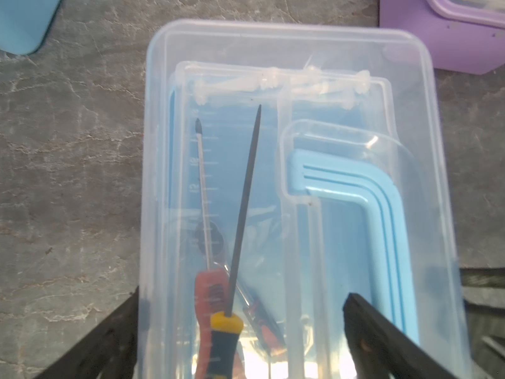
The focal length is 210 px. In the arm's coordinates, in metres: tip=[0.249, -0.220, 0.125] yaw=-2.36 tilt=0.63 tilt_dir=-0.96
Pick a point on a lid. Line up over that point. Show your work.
Lid: pixel (486, 13)
Going straight down, the gripper lands at: (224, 261)
Offset right in the picture ≈ 0.215 m
Offset up in the picture ≈ 0.195 m
Picture right, in the arm's axes = (cos(yaw), sin(yaw)) = (cos(-2.36), sin(-2.36)) = (-0.710, -0.704)
Picture up, in the arm's axes = (-sin(yaw), cos(yaw)) = (0.704, -0.710)
Move = offset right × picture right + offset up × picture up = 0.215 × (-0.710, -0.704) + 0.195 × (0.704, -0.710) = (-0.015, -0.290) m
New position = tip + move = (0.249, -0.220) + (-0.015, -0.290) = (0.234, -0.510) m
Length of the move = √((-0.015)² + (-0.290)²) = 0.290 m
Already lined up (within 0.02 m)? 0.290 ≥ 0.02, so no
